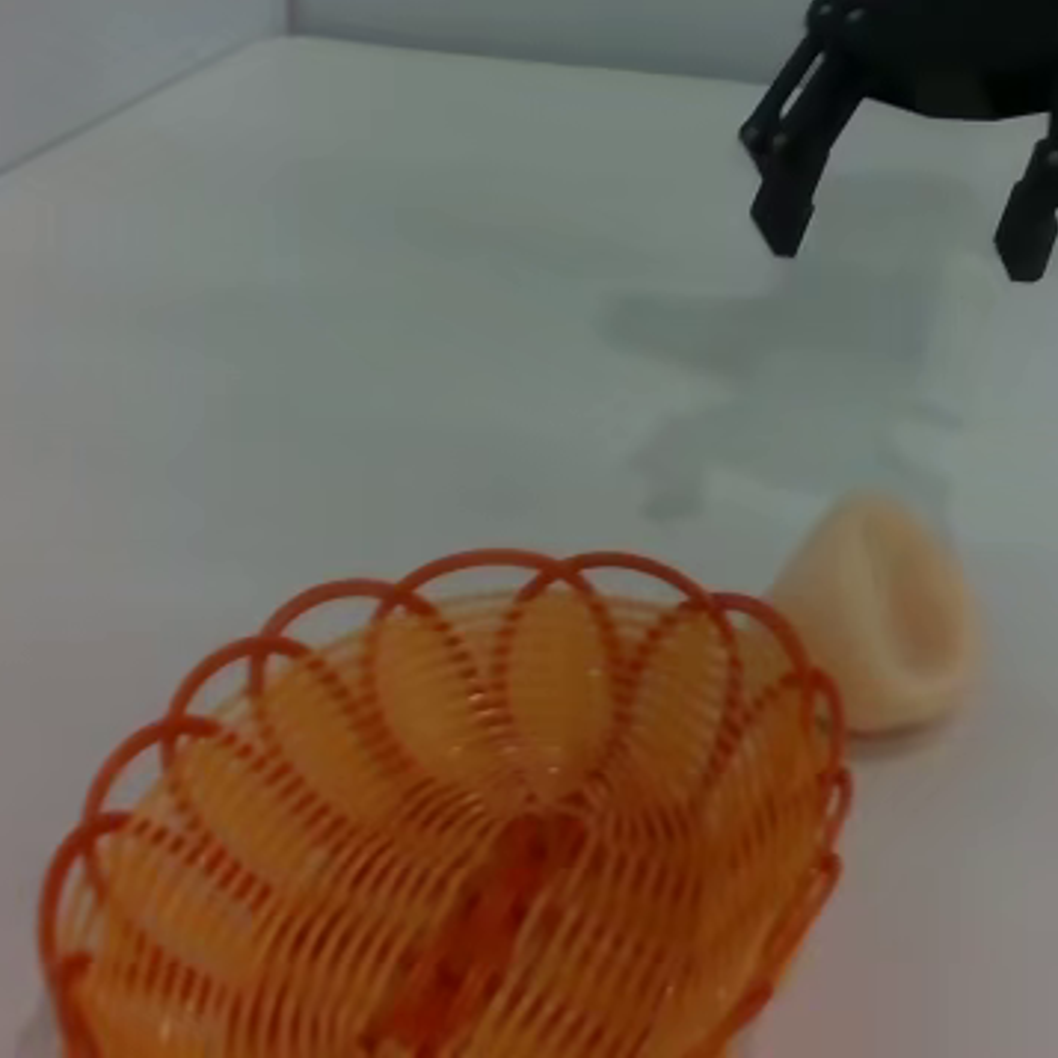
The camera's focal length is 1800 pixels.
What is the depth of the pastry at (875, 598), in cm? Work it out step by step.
Real span ~ 5.4 cm
Opposite edges: (824, 516), (947, 715)
Apparent span = sqrt((947 - 824)**2 + (715 - 516)**2) = 234 px
Distance from the camera = focal length * real span / apparent span = 1800 * 5.4 / 234 = 41.5 cm
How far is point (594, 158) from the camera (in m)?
0.792
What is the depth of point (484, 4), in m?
0.922
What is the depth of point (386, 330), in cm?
62.6
